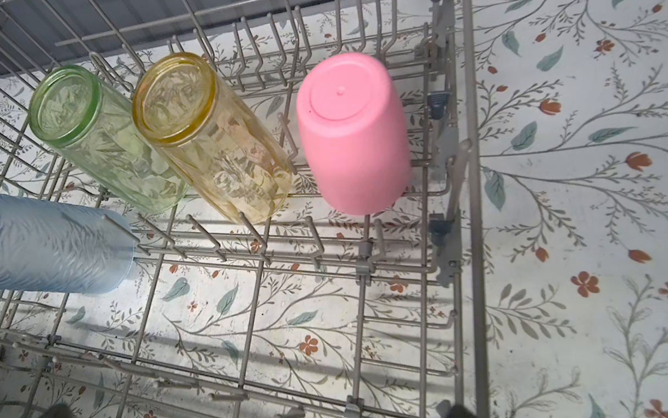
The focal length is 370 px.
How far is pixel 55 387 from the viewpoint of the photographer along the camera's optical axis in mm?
338

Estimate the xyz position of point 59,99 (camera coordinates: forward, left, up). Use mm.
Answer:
(240, 204, 77)

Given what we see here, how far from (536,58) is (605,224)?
0.163 m

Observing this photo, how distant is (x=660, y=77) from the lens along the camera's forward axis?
370 mm

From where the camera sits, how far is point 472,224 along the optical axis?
0.177 meters

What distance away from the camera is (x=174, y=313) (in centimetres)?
35.2

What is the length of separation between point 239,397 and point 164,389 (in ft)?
0.331

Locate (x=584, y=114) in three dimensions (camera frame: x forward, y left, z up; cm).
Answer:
(36.8, -20.7, 7.5)

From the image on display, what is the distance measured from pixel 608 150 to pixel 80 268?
17.68 inches

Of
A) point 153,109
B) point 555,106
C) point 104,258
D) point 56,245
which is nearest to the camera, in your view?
point 153,109

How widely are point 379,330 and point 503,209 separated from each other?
141 millimetres

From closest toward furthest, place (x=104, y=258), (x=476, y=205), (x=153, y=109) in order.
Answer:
(x=476, y=205) < (x=153, y=109) < (x=104, y=258)

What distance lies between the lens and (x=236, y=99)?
24.7 centimetres

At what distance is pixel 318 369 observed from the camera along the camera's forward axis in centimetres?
31.2

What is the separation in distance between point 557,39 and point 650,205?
0.553 ft

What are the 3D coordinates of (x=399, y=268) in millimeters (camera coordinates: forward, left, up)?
(293, -45, -42)

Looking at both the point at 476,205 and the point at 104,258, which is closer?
the point at 476,205

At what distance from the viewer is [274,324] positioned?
0.333 metres

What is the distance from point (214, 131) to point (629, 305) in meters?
0.305

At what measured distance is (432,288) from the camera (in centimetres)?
32.6

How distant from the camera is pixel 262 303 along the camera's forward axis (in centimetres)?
34.3

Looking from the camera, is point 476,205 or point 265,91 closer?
point 476,205

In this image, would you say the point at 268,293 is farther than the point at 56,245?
Yes
